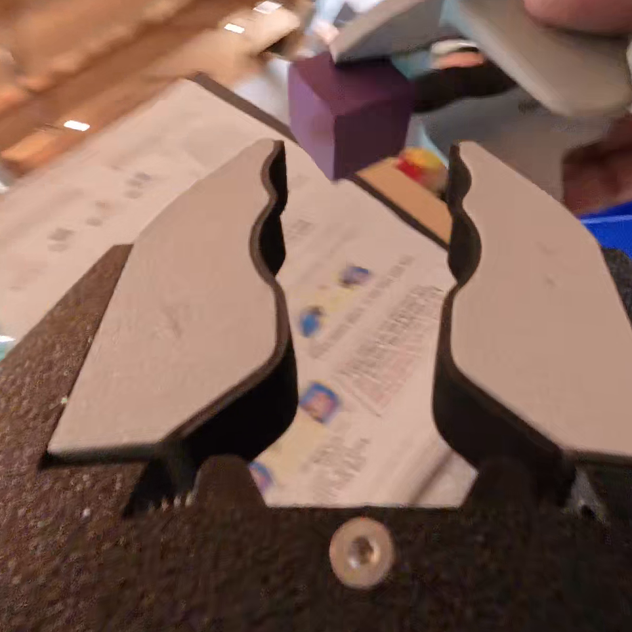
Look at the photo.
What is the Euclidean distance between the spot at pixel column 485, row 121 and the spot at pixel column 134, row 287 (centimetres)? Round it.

around 12 centimetres

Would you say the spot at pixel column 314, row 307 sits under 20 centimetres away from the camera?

no

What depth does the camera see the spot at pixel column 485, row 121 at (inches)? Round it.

around 6 inches

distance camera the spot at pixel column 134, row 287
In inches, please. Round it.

around 3 inches

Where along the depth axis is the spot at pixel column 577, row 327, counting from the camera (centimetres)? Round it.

around 8 centimetres

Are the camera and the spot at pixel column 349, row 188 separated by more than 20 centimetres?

yes

